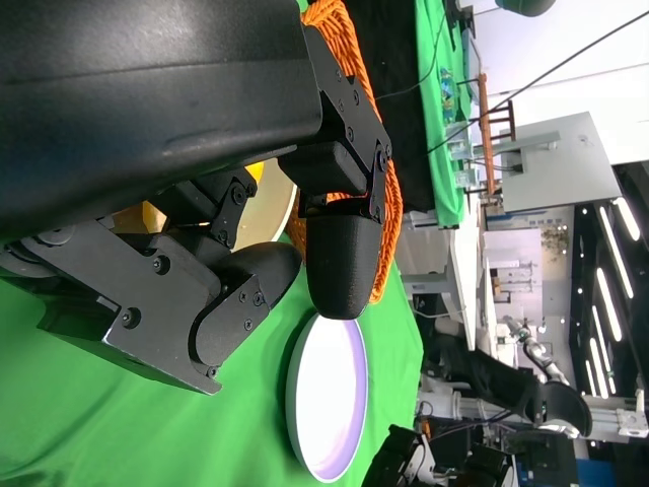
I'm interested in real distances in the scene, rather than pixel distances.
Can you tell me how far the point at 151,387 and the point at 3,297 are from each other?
0.11 meters

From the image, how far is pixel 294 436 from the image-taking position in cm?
38.2

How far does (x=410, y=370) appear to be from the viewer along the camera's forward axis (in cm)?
84.2

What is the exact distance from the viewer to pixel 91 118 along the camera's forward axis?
5.3cm

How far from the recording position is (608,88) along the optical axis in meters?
1.80

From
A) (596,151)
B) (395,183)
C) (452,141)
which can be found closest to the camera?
(395,183)

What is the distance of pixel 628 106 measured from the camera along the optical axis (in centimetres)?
183.5

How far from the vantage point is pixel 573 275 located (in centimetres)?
512.5

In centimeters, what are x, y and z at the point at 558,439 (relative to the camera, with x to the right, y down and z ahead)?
(182.7, 158.2, 318.0)

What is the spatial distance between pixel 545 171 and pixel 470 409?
191.6 centimetres

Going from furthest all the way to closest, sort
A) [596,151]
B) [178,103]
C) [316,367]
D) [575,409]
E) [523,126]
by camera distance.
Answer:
[575,409] > [523,126] > [596,151] > [316,367] > [178,103]

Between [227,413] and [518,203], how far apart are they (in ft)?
4.27

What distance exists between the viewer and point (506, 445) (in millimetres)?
3314

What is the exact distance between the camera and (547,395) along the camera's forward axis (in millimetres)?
1864

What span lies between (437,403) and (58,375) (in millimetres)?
2906

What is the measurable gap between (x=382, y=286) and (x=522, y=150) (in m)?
1.31

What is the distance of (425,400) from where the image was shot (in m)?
2.82

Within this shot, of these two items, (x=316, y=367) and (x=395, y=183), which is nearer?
(x=316, y=367)

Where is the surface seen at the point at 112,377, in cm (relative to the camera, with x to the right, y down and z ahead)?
(-13.5, 8.2, 24.2)

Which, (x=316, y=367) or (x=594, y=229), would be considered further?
(x=594, y=229)

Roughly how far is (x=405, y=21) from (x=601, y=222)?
202.94 inches

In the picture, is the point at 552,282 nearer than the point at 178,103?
No

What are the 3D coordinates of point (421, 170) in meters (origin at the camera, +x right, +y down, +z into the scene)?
(0.238, -0.194, 1.065)
